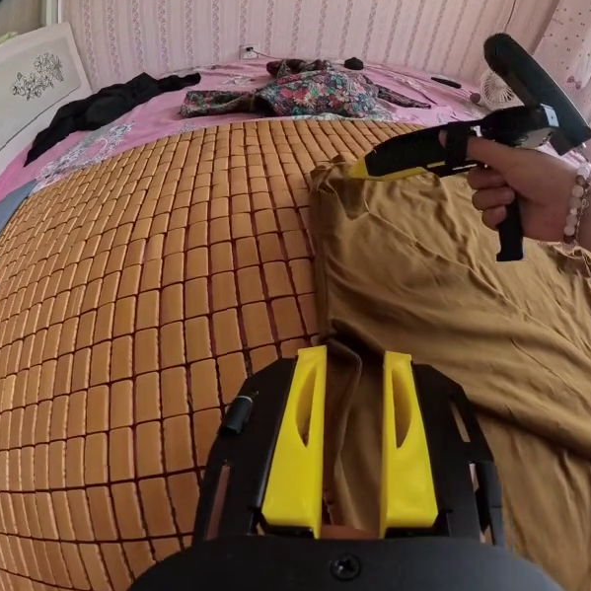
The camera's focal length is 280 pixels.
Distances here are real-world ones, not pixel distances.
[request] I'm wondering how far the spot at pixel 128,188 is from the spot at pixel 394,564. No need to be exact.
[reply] It's about 19 in.
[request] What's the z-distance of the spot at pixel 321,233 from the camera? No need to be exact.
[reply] About 11 in.
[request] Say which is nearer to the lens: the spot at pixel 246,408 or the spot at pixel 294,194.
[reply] Going with the spot at pixel 246,408.
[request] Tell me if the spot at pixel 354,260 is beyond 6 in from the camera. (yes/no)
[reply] Yes.
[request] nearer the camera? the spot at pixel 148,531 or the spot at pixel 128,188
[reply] That's the spot at pixel 148,531.
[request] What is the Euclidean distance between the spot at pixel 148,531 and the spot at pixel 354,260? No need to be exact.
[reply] I get 11 in.
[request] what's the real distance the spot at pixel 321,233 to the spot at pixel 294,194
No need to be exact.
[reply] The distance is about 3 in.
